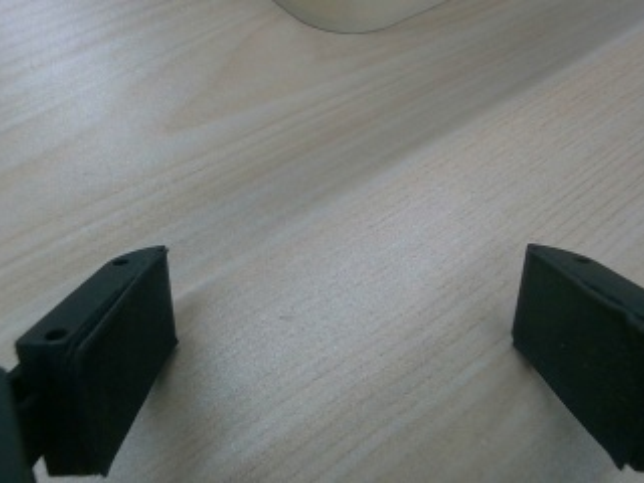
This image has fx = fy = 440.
- Which one is closer up, pixel (304, 162) or pixel (133, 278)?
- pixel (133, 278)
- Which one is closer up, pixel (107, 411) or pixel (250, 159)?
- pixel (107, 411)
- Which one is closer up, pixel (206, 433) or pixel (548, 135)?
- pixel (206, 433)
- What depth would a depth sensor at the camera report for pixel (83, 451)? In metres, please.
- 0.063 m
- What is the Euclidean distance between pixel (133, 278) and pixel (107, 411)? In metres, please.
- 0.022 m
- Please give distance of pixel (83, 451) from pixel (548, 135). In metres, please.
- 0.151 m
